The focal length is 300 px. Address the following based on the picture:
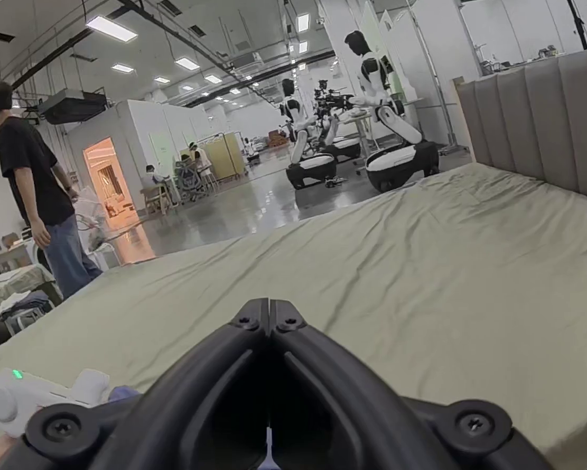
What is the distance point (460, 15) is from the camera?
191.7 centimetres

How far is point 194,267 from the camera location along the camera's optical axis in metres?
1.148

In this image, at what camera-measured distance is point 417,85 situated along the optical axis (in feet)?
11.906

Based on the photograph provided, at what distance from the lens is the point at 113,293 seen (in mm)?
1099

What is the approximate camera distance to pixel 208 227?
4.194 meters

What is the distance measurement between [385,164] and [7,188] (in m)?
8.266

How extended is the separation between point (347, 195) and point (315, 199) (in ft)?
1.562

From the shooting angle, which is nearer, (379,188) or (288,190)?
(379,188)

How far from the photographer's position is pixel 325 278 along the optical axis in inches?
29.95

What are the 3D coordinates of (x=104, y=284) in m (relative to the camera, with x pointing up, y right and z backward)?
(-0.277, -0.896, -1.261)

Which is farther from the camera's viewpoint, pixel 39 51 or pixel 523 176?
pixel 39 51

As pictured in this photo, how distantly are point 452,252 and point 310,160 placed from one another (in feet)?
12.361

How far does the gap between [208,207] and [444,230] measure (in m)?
5.329

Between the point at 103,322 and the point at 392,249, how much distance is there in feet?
3.031

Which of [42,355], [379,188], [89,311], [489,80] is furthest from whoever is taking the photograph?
[379,188]

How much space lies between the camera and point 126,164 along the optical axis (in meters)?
6.976

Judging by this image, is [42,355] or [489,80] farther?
[489,80]

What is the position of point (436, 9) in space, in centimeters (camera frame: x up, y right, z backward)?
(213.9, 151.3, -220.6)

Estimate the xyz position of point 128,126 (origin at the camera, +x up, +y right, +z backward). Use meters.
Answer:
(2.674, -4.261, -6.598)

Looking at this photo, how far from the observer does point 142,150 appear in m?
6.814

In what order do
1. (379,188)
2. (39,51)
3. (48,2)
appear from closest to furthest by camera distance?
(379,188) → (48,2) → (39,51)

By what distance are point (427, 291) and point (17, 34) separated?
8.397m

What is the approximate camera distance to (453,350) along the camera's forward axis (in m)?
0.404
